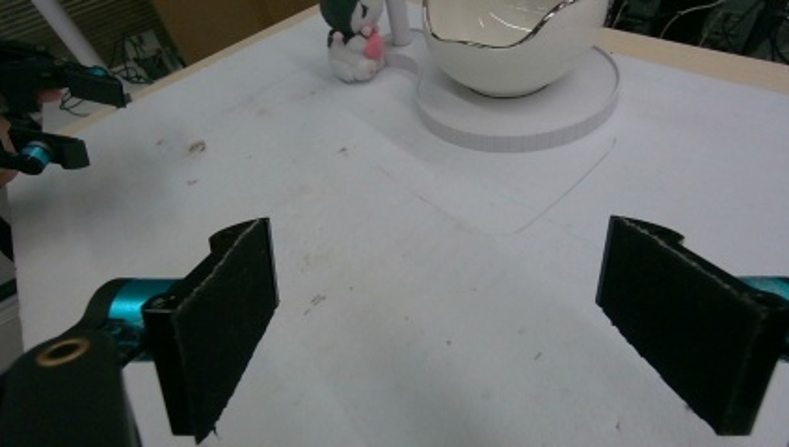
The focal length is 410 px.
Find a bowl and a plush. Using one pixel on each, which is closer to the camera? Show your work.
Bowl: pixel (512, 47), depth ≈ 26.7 cm
Plush: pixel (354, 36), depth ≈ 38.5 cm
Depths: 26.7 < 38.5
Answer: bowl
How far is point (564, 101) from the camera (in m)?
0.306
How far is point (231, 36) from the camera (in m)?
1.684
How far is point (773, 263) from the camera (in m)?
0.203
